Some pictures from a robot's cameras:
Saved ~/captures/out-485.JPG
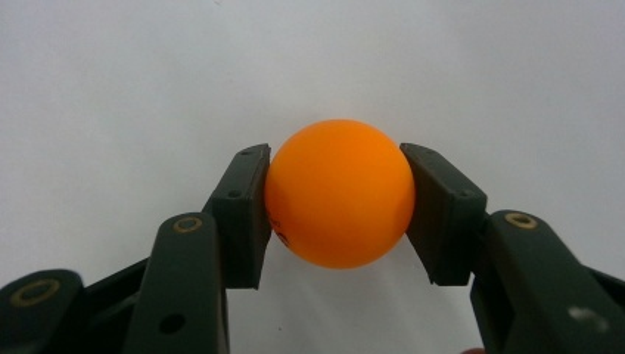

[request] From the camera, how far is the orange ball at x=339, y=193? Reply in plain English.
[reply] Approximately 3.3 in.
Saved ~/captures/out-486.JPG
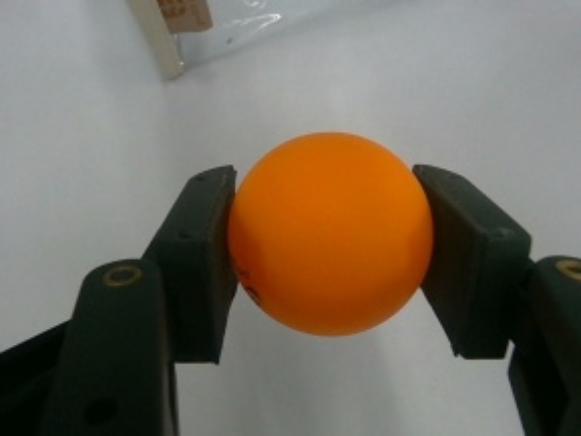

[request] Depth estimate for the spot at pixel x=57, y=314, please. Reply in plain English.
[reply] About 7.9 in from the camera.
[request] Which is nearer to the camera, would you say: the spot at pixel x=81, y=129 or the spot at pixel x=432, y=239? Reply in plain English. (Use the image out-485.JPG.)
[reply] Going with the spot at pixel x=432, y=239.
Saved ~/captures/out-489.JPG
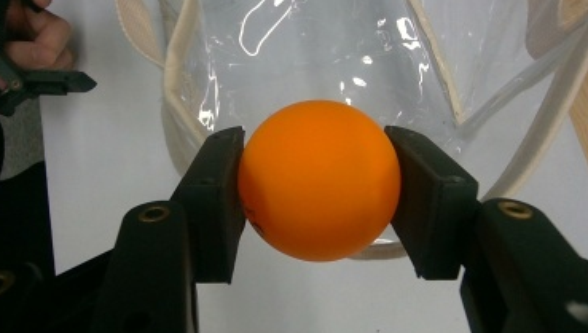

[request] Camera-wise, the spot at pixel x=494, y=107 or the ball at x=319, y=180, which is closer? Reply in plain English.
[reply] Should be the ball at x=319, y=180.
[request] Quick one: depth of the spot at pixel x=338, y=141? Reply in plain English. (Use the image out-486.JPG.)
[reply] Approximately 3.7 in.
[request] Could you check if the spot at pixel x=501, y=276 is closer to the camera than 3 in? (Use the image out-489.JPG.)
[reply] Yes
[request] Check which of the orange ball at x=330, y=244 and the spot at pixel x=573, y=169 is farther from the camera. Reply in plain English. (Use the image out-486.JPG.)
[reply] The spot at pixel x=573, y=169 is deeper.
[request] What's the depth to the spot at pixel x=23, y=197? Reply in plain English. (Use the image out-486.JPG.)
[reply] The spot at pixel x=23, y=197 sits about 8.2 in away.
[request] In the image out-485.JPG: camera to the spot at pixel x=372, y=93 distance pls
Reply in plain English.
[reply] It's about 5.1 in away.
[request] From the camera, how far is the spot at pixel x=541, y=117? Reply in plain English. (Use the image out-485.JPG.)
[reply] The spot at pixel x=541, y=117 sits about 4.9 in away.
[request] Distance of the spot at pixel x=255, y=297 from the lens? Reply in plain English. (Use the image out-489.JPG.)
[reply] Looks like 12.1 in.
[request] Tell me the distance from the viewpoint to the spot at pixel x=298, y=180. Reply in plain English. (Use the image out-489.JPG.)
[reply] About 3.3 in from the camera.
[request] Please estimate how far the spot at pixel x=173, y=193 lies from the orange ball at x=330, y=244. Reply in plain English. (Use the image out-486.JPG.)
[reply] I'd say 5.1 in.
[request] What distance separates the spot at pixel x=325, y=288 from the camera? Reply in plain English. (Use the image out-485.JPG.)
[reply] I'd say 5.1 in.
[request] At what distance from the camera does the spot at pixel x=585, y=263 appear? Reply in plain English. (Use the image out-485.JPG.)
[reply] About 4.9 in.
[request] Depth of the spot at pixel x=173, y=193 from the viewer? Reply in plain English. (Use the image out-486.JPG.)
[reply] I'd say 7.8 in.
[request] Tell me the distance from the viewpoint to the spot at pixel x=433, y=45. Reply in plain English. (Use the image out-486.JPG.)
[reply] It's roughly 7.4 in from the lens.
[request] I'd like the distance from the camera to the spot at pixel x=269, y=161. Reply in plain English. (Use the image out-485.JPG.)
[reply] I'd estimate 4.1 in.
